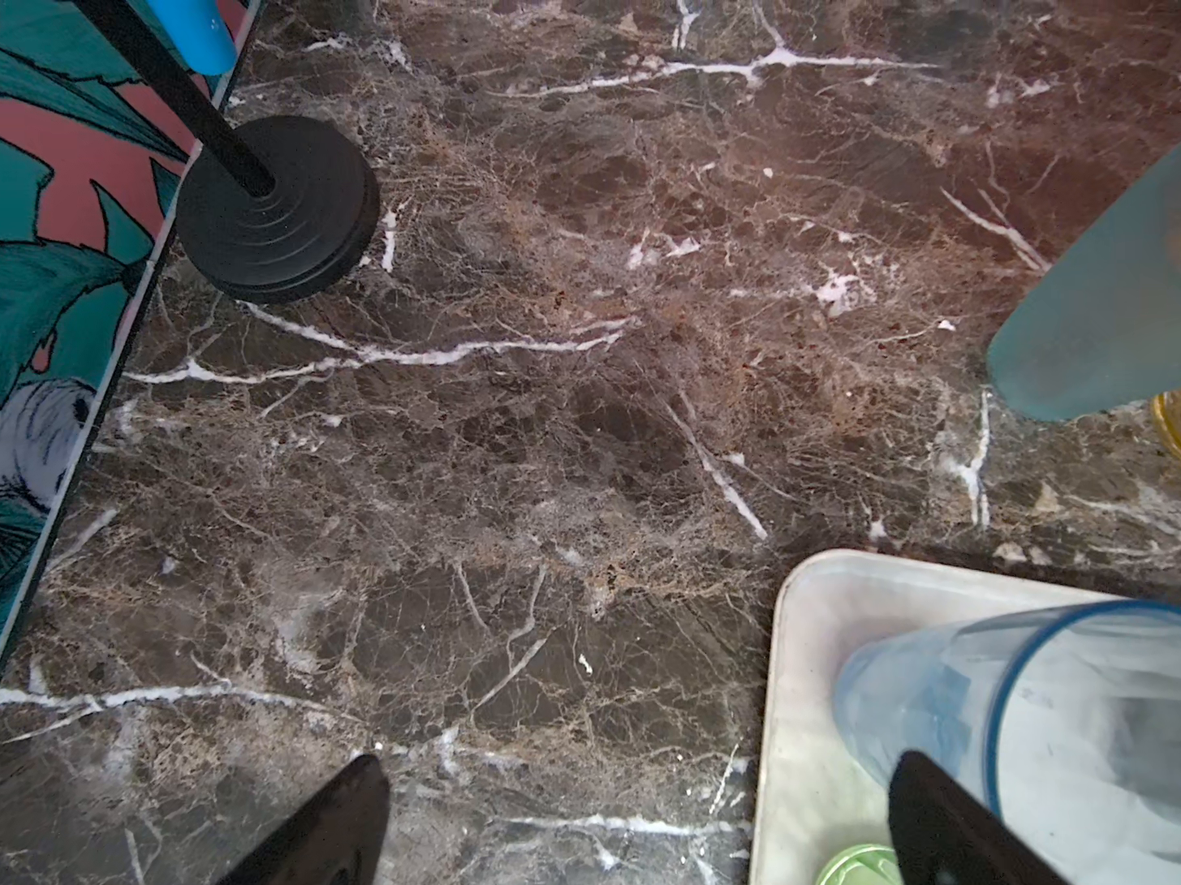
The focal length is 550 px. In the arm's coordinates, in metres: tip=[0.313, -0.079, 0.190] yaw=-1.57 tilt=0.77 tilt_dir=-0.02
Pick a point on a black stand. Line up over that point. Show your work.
Black stand: pixel (278, 197)
Spot straight below the gripper: (630, 698)
Gap right in the image ≈ -0.199 m
Gap up in the image ≈ 0.251 m
Image right, in the arm's axes = (cos(yaw), sin(yaw)) = (cos(-1.57), sin(-1.57)) = (0.001, -1.000)
Image up, in the arm's axes = (-sin(yaw), cos(yaw)) = (1.000, 0.001)
Move = gap right × image right + gap up × image up = -0.199 × (0.001, -1.000) + 0.251 × (1.000, 0.001) = (0.251, 0.199) m
Target = tip + move = (0.313, -0.079) + (0.251, 0.199) = (0.564, 0.120) m
Distance to move = √(0.251² + 0.199²) = 0.320 m
Lined up to begin with (within 0.02 m)? 0.320 ≥ 0.02, so no
